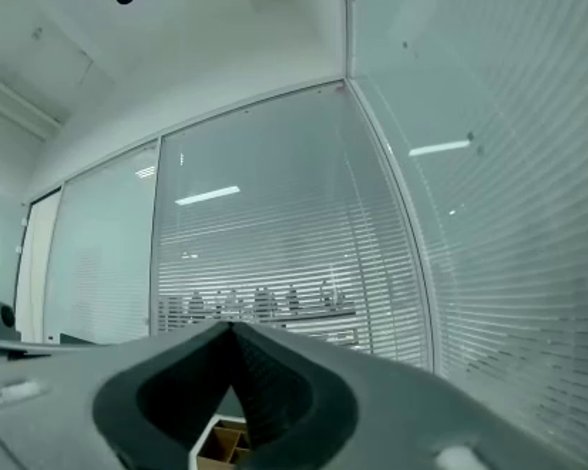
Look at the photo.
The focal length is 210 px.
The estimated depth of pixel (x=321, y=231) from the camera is 0.90 meters.
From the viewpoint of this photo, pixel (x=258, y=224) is 0.93 meters away.
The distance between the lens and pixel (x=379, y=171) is 0.93 meters.
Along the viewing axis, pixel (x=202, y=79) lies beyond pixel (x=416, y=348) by 0.38 meters.
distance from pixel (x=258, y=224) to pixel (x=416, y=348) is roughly 0.80 meters
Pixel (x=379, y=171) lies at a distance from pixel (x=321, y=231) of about 0.37 meters.
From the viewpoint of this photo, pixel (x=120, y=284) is 0.93 meters away.
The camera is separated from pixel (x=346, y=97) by 1.03 meters.
